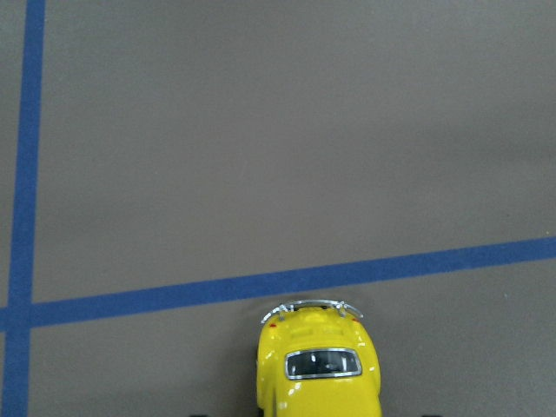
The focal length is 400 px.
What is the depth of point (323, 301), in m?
0.173
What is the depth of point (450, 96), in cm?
21.4
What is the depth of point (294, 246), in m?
0.184
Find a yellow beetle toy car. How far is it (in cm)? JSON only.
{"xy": [317, 360], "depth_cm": 13.7}
